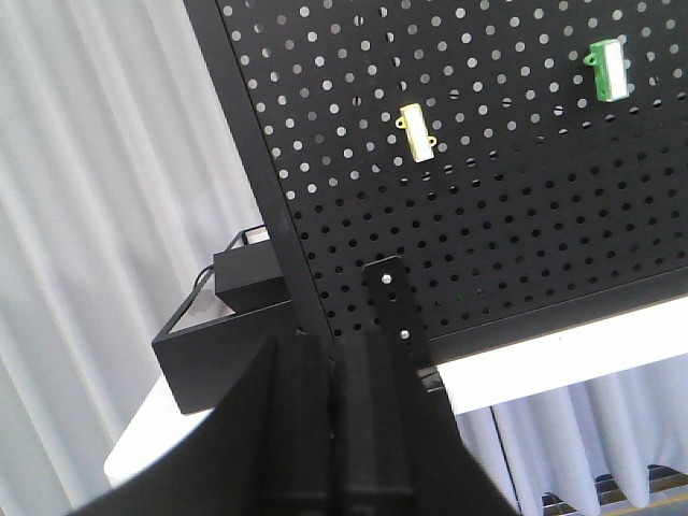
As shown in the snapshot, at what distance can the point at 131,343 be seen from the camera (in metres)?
1.238

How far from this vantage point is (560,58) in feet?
1.150

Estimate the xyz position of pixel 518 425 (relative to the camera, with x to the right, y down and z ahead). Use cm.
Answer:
(40.9, 41.9, 117.9)

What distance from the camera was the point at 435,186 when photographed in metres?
0.373

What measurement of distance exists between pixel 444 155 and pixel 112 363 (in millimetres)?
1088

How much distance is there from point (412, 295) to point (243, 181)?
851 mm

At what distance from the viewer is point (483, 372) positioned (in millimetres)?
393

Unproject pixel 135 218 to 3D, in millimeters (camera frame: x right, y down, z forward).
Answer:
(-422, -34, 1151)

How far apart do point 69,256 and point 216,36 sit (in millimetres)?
975

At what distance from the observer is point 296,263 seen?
0.388 meters

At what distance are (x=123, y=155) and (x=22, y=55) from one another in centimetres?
25.9

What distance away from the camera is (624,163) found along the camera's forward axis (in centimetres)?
36.8

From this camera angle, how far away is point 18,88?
1.088 metres

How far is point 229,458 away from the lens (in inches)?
2.74

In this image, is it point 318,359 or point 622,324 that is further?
point 622,324

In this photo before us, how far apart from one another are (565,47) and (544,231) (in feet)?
0.405

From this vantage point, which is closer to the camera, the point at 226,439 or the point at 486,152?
the point at 226,439

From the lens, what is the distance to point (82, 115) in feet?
3.582

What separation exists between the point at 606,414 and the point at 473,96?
107.3 cm

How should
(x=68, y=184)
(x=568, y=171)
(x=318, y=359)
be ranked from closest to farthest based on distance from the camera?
1. (x=318, y=359)
2. (x=568, y=171)
3. (x=68, y=184)

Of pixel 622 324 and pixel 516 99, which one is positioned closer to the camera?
pixel 516 99

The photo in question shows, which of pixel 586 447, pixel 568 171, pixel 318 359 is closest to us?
pixel 318 359

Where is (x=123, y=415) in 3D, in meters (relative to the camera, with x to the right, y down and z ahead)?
(-0.480, 0.416, 1.232)
